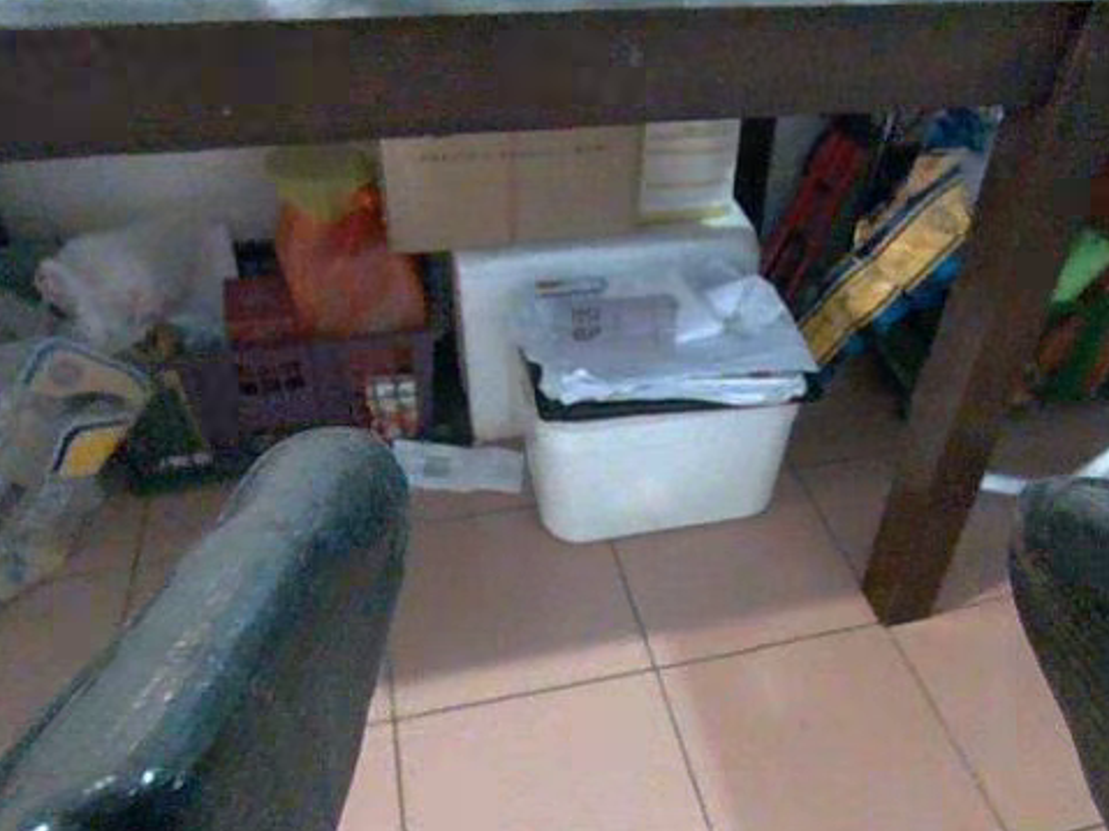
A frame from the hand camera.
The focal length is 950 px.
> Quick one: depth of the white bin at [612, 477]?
The depth of the white bin at [612, 477] is 1.06 metres.
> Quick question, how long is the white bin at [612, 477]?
The actual length of the white bin at [612, 477] is close to 0.29 metres.
